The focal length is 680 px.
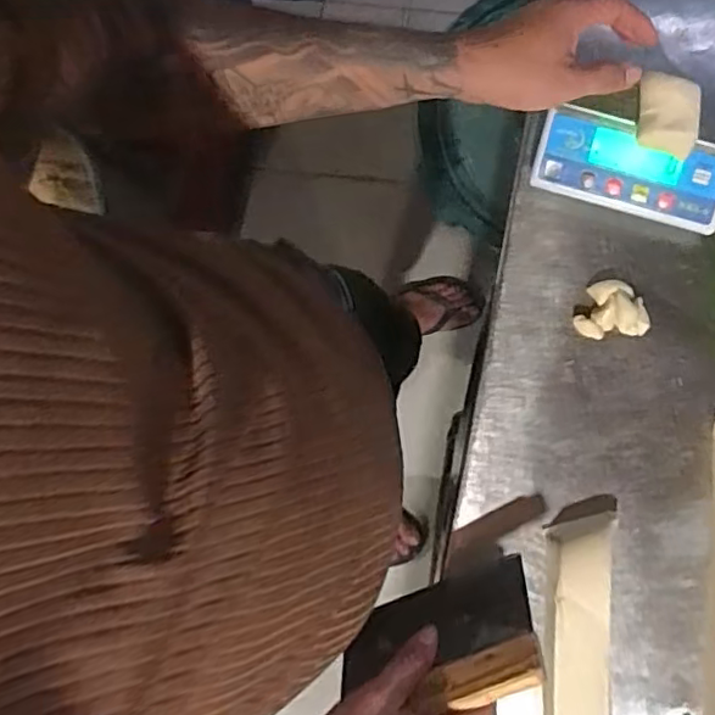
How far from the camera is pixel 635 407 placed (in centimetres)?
59.3

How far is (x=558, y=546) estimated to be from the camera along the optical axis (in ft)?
1.914

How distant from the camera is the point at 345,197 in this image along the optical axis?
4.858ft

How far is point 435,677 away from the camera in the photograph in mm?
524

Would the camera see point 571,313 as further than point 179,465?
Yes

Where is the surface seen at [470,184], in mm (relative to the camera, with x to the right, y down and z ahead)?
(161, -245, 926)

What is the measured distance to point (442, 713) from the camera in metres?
0.510

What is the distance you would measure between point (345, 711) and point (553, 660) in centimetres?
15.8

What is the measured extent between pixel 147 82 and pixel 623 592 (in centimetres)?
111.1

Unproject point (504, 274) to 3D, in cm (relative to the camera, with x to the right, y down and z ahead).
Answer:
(13.9, -7.8, 61.7)

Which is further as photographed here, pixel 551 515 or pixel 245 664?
pixel 551 515

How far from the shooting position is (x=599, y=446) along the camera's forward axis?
602 mm

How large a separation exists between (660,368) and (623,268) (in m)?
0.096

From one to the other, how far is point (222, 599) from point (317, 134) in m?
1.255

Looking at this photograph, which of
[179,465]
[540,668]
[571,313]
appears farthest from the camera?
[571,313]

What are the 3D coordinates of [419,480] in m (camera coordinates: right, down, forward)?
(0.143, 0.227, 1.452)

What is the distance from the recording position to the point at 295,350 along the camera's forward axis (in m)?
0.442

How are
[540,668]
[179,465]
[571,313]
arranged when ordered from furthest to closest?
[571,313], [540,668], [179,465]

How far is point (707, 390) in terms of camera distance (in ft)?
1.894

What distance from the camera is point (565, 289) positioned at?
604 mm

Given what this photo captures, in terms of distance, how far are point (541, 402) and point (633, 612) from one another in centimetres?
18.8

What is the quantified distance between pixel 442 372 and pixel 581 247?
0.848 m

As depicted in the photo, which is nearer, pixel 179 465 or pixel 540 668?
pixel 179 465
